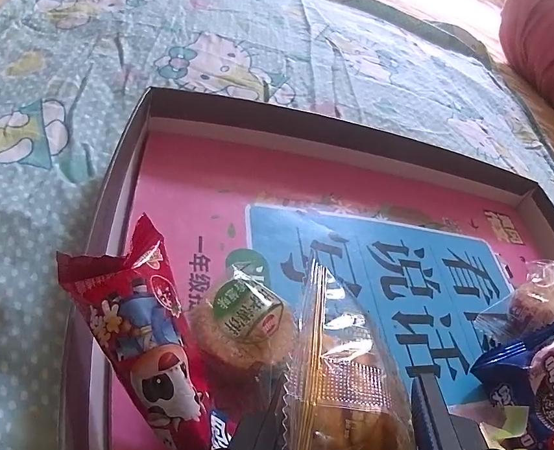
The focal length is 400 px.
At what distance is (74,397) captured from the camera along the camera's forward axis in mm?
97

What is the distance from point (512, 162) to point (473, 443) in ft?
1.254

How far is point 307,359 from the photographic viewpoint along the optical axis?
10.4 cm

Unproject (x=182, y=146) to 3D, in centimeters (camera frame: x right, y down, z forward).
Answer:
(-5.3, -4.4, 21.7)

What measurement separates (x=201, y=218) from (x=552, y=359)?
180mm

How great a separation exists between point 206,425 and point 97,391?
4.5 centimetres

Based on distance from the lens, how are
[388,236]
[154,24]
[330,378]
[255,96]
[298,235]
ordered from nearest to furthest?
[330,378], [298,235], [388,236], [255,96], [154,24]

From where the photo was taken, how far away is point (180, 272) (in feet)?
0.545

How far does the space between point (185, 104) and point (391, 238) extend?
13.9cm

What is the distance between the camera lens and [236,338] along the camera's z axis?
12.6 cm

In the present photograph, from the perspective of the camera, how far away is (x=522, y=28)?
0.630 meters

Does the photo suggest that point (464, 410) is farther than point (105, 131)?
No

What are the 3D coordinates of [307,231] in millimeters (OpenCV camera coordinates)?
(16, 3, 204)

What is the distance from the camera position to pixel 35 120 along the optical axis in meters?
0.204

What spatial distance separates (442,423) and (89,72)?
28.9 centimetres

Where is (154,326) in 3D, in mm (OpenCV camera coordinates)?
(-33, 25, 100)

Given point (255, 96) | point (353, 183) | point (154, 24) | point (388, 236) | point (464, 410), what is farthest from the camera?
point (154, 24)

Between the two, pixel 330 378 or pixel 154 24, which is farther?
pixel 154 24

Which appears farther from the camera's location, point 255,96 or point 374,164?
point 255,96

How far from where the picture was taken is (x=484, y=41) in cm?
79.0

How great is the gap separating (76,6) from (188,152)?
246 millimetres

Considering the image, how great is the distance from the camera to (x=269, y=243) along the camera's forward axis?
0.629 feet

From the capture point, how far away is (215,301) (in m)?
0.135
